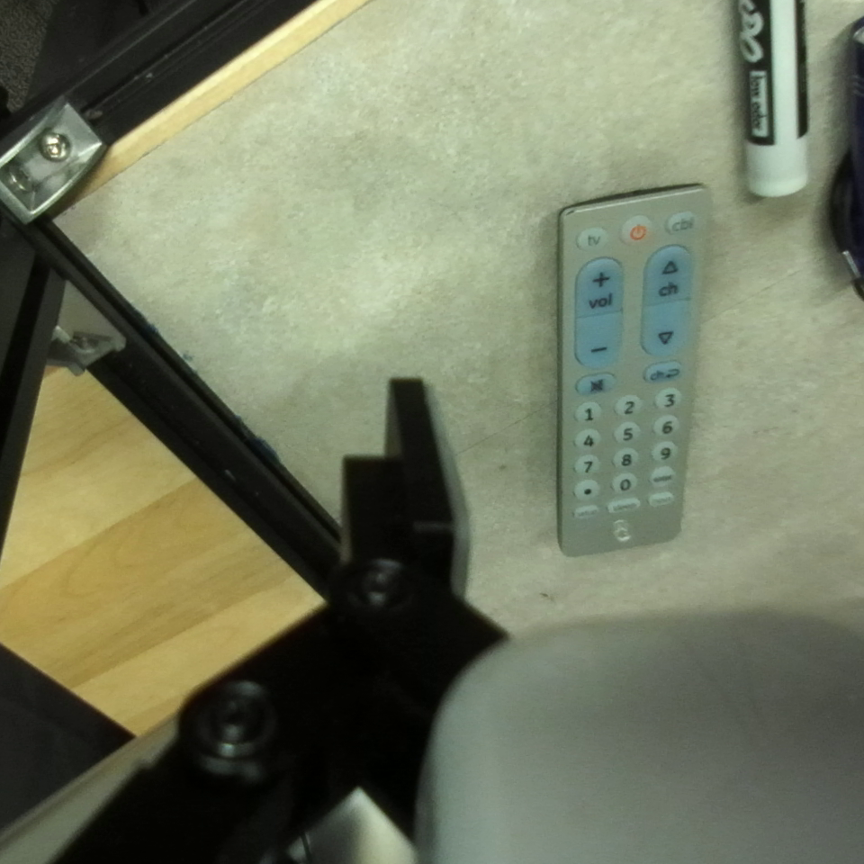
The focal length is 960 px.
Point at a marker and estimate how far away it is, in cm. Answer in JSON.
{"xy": [773, 61], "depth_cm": 28.0}
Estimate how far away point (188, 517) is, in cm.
39.0
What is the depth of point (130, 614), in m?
0.422
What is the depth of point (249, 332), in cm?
33.8
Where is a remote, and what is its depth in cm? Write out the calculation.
Position in the image: (631, 385)
Opposite edges: (558, 370), (694, 370)
Apparent size = 694 − 558 = 136 px
Actual size ≈ 4.8 cm
Depth = focal length × actual size ÷ apparent size = 960 × 4.8 ÷ 136 = 33.9 cm
